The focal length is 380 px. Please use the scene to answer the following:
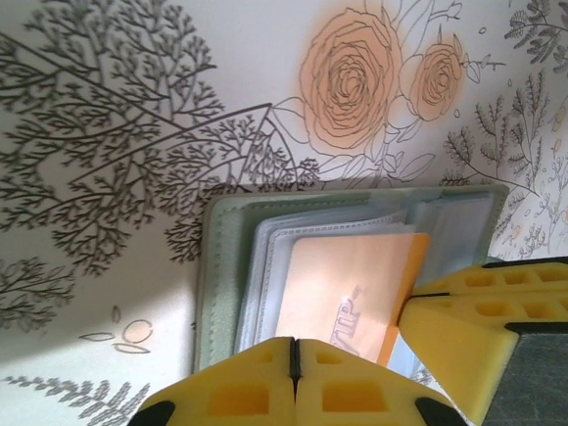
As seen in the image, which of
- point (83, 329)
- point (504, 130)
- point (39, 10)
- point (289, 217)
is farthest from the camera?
point (504, 130)

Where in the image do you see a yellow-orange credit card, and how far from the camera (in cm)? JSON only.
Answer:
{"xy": [348, 288], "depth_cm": 12.4}

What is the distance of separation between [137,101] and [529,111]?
183 millimetres

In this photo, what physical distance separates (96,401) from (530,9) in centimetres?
20.5

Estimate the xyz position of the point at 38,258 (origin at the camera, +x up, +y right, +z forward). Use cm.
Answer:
(-0.9, -5.1, 7.9)

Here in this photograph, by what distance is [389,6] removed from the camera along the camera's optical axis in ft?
0.359

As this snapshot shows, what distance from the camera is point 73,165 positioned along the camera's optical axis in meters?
0.077

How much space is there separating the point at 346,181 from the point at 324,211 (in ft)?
0.043

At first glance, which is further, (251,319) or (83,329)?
(251,319)

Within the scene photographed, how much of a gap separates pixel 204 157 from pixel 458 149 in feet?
0.371

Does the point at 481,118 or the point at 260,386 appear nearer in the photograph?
the point at 260,386

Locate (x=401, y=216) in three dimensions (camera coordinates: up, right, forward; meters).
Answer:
(-0.002, 0.044, 0.144)

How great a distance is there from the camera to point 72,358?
9.1cm

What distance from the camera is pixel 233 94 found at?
0.299 feet

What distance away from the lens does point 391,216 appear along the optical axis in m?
0.138

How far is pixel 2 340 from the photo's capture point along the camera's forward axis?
3.15 inches

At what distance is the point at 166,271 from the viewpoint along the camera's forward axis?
98 mm

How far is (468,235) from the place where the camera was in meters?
0.185
